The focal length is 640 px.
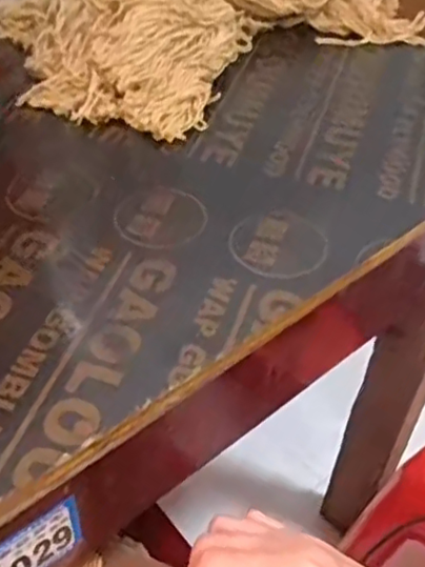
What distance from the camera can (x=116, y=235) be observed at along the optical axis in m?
0.422

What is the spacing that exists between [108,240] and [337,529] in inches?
36.72

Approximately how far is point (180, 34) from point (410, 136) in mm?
199

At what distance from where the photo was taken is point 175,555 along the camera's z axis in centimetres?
94.9

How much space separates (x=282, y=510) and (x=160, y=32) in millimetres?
940

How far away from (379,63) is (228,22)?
140mm

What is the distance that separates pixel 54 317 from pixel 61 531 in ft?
0.396

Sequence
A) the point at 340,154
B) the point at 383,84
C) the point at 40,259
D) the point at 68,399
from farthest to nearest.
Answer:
1. the point at 383,84
2. the point at 340,154
3. the point at 40,259
4. the point at 68,399

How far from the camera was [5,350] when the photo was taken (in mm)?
353

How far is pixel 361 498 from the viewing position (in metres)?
1.103

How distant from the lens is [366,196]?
0.468m

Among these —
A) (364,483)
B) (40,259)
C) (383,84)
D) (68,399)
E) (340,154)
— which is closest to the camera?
(68,399)

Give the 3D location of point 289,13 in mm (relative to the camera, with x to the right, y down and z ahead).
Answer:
(71, -248, 608)

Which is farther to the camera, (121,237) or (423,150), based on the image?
(423,150)

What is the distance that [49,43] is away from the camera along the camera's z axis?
0.541 meters

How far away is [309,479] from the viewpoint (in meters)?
1.247

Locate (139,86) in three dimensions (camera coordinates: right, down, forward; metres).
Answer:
(-0.057, -0.153, 0.506)

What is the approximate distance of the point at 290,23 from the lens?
618 millimetres

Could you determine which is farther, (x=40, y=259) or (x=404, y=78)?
(x=404, y=78)

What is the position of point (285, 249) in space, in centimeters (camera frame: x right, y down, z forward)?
(4.7, -2.2, 42.0)

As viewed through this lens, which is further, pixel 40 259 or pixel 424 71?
pixel 424 71

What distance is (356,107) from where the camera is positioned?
1.794 ft

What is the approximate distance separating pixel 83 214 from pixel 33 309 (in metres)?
0.086
